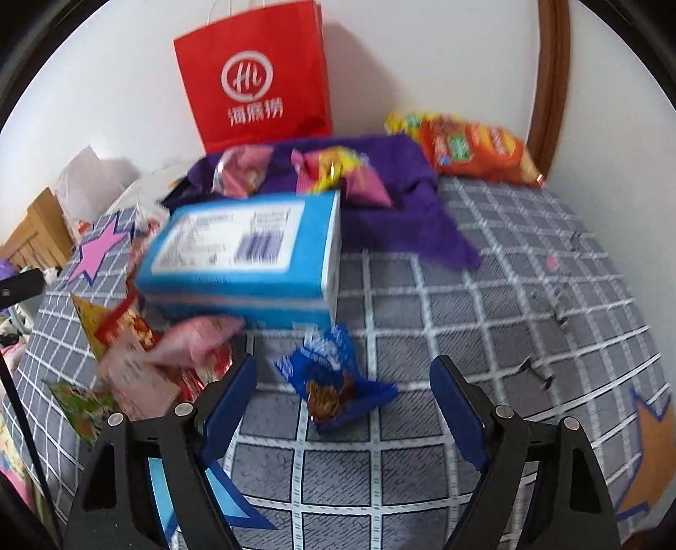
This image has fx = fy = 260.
Seen from the camera, the spot at pixel (366, 337) lies at a depth of 6.9 inches.
Seen from the camera, the spot at pixel (223, 269) lies at a depth of 5.9 inches.
Seen from the camera, the spot at pixel (412, 394) lies at a depth of 5.8 inches.
Seen from the camera, the spot at pixel (162, 225) lies at a depth of 6.7 inches.
